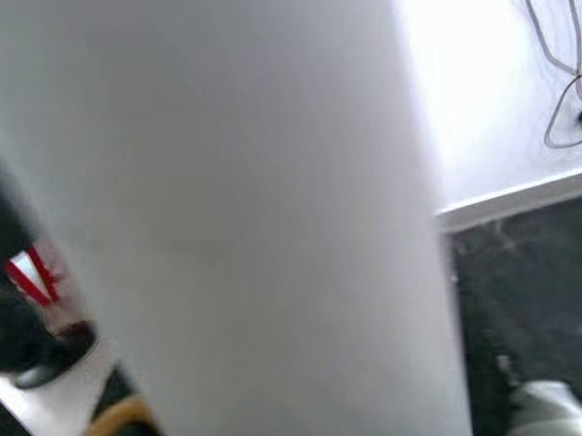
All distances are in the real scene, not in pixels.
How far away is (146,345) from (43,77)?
3.6 cm

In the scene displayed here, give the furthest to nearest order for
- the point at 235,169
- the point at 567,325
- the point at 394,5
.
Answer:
the point at 567,325, the point at 394,5, the point at 235,169

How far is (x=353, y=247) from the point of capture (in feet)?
0.152

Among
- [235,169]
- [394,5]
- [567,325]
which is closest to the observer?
[235,169]

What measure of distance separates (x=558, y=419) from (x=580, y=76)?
4.500ft

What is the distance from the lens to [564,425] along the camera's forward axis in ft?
0.218

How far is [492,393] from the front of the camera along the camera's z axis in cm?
6.8

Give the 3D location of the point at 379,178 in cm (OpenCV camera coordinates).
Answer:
(1.0, -0.4, 4.5)

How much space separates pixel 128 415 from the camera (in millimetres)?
60

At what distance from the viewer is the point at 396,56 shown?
2.43 inches

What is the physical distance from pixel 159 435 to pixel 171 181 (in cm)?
4.0

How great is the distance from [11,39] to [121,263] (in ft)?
0.097

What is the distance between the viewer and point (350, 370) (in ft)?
0.182

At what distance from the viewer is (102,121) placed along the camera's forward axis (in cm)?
5.1

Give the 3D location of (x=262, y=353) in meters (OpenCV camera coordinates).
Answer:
(-0.004, 0.018, 0.054)

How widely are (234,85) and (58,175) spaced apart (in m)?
0.027

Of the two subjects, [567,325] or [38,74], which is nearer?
[38,74]

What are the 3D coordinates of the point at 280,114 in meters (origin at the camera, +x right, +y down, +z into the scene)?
(-0.001, -0.013, 0.051)

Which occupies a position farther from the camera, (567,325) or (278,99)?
(567,325)

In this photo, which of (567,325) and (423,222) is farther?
(567,325)

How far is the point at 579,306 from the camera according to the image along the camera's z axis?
99.2cm

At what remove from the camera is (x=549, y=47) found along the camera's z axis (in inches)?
43.58
